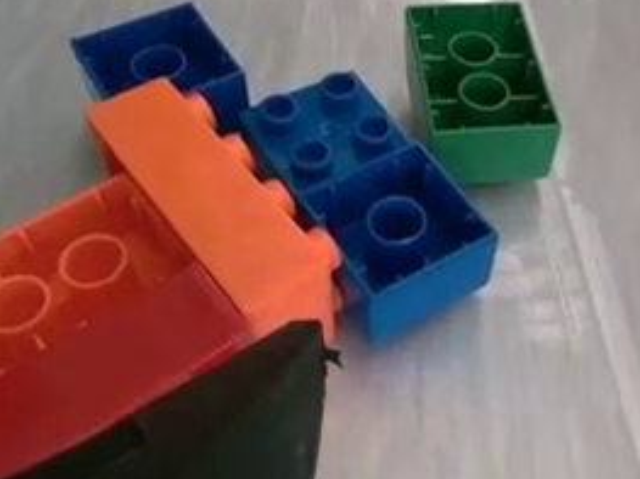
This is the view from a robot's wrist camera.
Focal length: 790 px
Is the spot at pixel [203, 280] more in the foreground than the spot at pixel [636, 300]? Answer yes or no.
Yes.
Is the spot at pixel [256, 348] more in the foreground than the spot at pixel [341, 178]? Answer yes or no.
Yes.
Along the viewing direction, how far away is the spot at pixel [6, 314]?
About 16.1 cm.
Taking depth into account, what's the distance between the spot at pixel [256, 348] and the spot at pixel [100, 285]?
They're about 7.6 cm apart.
